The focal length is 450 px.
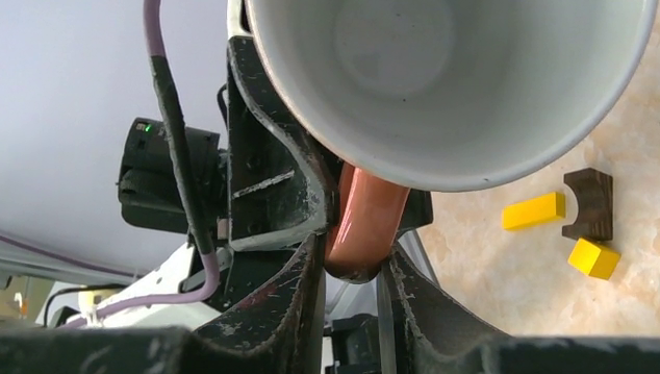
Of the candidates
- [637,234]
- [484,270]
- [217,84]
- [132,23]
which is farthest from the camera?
[217,84]

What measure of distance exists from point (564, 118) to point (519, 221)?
1.355 feet

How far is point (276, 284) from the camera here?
0.100 meters

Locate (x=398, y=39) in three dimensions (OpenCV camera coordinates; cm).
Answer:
(1.9, -4.0, 12.0)

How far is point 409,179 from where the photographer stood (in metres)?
0.083

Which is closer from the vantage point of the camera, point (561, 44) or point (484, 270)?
point (561, 44)

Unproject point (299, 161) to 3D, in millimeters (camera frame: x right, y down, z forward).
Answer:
(-10, -9, 155)

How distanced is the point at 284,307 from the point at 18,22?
61.6 cm

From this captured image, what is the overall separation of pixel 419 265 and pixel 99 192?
1.561 feet

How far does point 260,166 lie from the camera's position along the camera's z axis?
0.655 feet

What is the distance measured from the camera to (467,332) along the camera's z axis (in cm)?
7.1

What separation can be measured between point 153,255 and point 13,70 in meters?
0.326

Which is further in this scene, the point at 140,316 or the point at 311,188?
the point at 140,316

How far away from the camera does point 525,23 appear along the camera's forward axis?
0.329ft

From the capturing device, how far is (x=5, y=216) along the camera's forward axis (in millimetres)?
684

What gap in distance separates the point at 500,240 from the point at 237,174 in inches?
15.32

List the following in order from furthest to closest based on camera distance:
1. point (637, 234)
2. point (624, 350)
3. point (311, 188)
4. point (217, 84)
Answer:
1. point (217, 84)
2. point (637, 234)
3. point (311, 188)
4. point (624, 350)

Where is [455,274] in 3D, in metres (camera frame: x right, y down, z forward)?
(0.160, 0.111, 0.562)

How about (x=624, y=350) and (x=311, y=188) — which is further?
(x=311, y=188)

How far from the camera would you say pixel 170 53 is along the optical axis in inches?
22.98

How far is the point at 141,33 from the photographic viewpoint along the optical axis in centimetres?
56.4

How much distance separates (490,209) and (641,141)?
193 mm

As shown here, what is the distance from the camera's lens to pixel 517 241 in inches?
18.76
